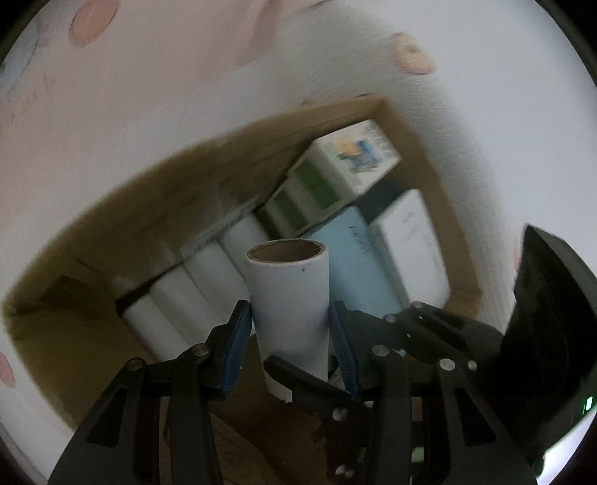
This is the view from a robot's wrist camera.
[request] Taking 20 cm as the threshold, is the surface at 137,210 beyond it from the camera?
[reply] No.
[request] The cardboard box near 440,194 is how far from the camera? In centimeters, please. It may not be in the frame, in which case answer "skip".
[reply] 18.8 cm.
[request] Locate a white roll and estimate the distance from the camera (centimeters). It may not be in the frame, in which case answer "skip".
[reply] 289,298, 10.6 cm
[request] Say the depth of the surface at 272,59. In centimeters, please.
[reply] 24.7 cm.
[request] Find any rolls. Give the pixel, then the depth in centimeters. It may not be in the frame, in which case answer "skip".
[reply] 199,297, 20.2 cm
